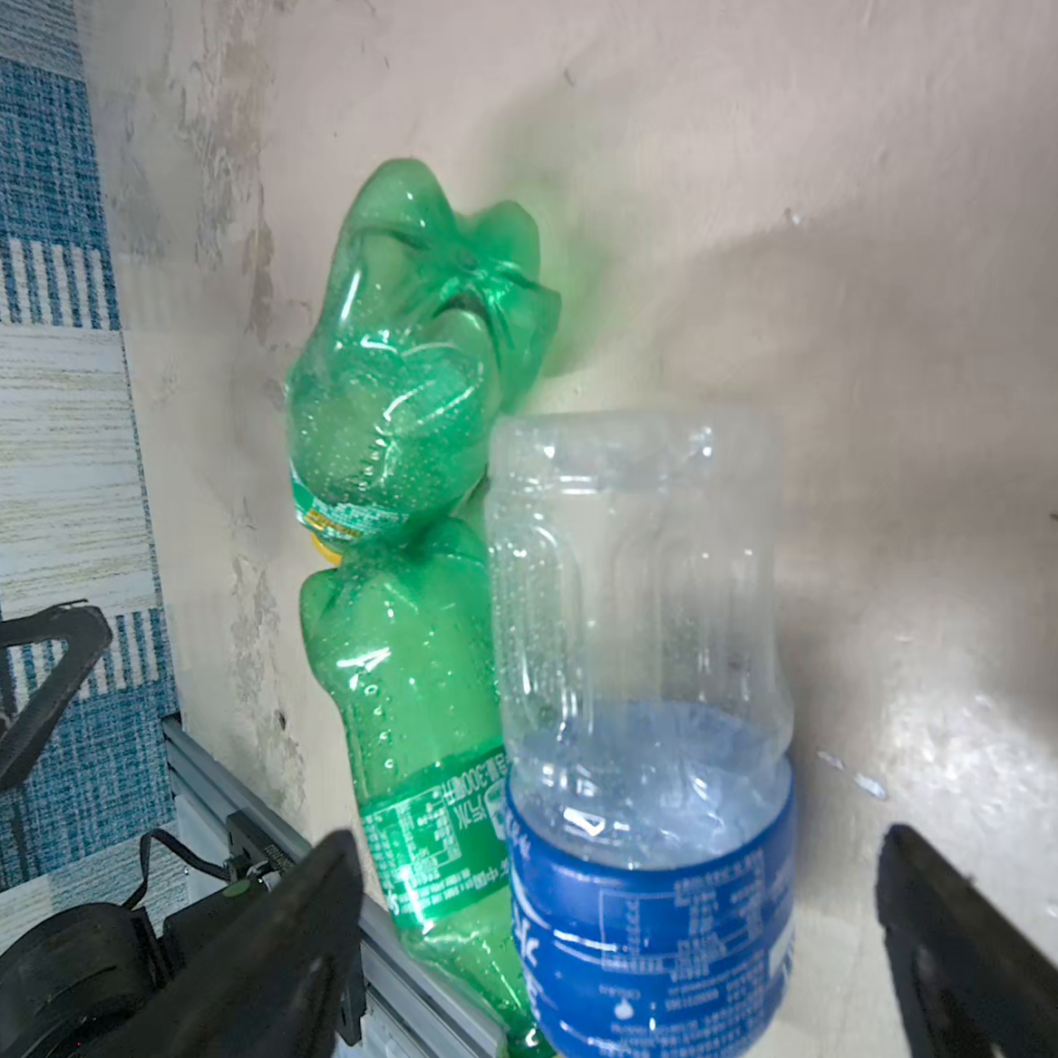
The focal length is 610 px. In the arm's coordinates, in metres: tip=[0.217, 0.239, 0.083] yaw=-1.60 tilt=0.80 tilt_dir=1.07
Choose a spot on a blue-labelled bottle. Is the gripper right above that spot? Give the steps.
Blue-labelled bottle: pixel (696, 808)
Spot straight below the gripper: (662, 825)
Error right in the picture ≈ 0.003 m
Error up in the picture ≈ 0.002 m
Picture right, in the arm's axes = (cos(yaw), sin(yaw)) = (cos(-1.60), sin(-1.60)) = (-0.029, -1.000)
Picture up, in the arm's axes = (-sin(yaw), cos(yaw)) = (1.000, -0.029)
Move = error right * picture right + error up * picture up = 0.003 * (-0.029, -1.000) + 0.002 * (1.000, -0.029) = (0.002, -0.003) m
Target = tip + move = (0.217, 0.239) + (0.002, -0.003) = (0.219, 0.236) m
Distance to move = sqrt(0.002^2 + (-0.003)^2) = 0.004 m
Lined up (within 0.02 m)? 0.004 < 0.02, so yes
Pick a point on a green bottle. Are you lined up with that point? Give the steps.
Green bottle: pixel (424, 351)
Spot straight below the gripper: (662, 825)
Error right in the picture ≈ -0.063 m
Error up in the picture ≈ 0.078 m
Picture right, in the arm's axes = (cos(yaw), sin(yaw)) = (cos(-1.60), sin(-1.60)) = (-0.029, -1.000)
Picture up, in the arm's axes = (-sin(yaw), cos(yaw)) = (1.000, -0.029)
Move = error right * picture right + error up * picture up = -0.063 * (-0.029, -1.000) + 0.078 * (1.000, -0.029) = (0.080, 0.061) m
Target = tip + move = (0.217, 0.239) + (0.080, 0.061) = (0.297, 0.300) m
Distance to move = sqrt(0.080^2 + 0.061^2) = 0.101 m
Lined up (within 0.02 m)? 0.101 >= 0.02, so no
